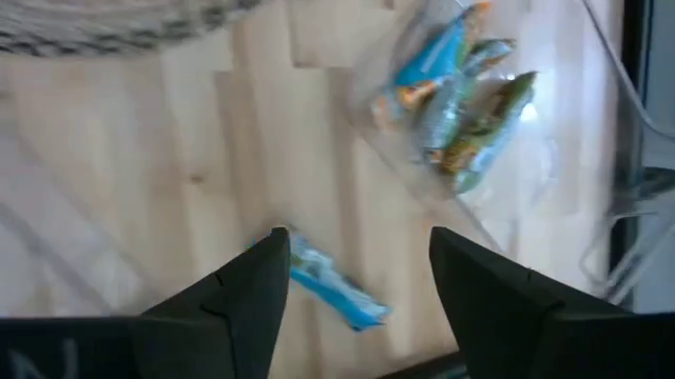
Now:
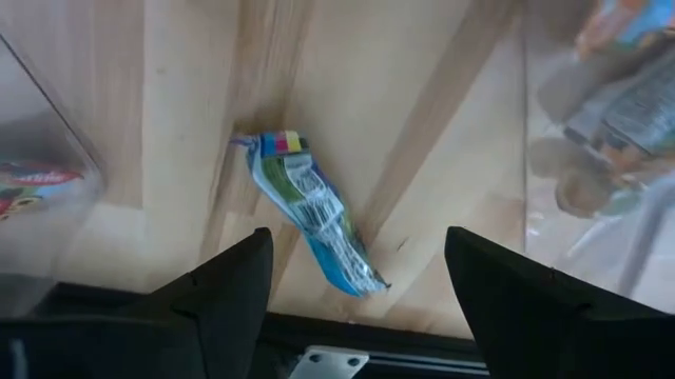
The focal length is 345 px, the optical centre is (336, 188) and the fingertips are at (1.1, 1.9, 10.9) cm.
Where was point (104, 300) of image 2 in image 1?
out of view
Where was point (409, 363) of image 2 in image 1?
out of view
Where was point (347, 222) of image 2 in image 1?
[337, 270]
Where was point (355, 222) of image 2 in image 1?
[343, 270]
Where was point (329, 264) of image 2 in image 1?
[343, 304]
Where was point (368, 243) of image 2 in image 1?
[361, 283]
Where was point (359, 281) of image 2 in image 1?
[369, 308]
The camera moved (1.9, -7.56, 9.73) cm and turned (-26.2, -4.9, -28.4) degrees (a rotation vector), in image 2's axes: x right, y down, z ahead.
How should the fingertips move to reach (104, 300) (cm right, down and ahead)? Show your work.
In image 1: out of view, so can't triangulate
Depth ≈ 22.6 cm
Right of the camera ≈ -15.4 cm
Down from the camera ≈ 7.5 cm
Offset = (right, down, depth) - fingertips = (-15.4, 7.5, 22.6) - (1.1, 1.9, 10.9) = (-16.5, 5.6, 11.7) cm
Between the fingers? no
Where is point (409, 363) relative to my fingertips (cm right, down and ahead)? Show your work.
In image 1: out of view, so can't triangulate
Depth ≈ 28.4 cm
Right of the camera ≈ 6.1 cm
Down from the camera ≈ 14.6 cm
Offset = (right, down, depth) - fingertips = (6.1, 14.6, 28.4) - (1.1, 1.9, 10.9) = (5.0, 12.7, 17.5) cm
Between the fingers? no
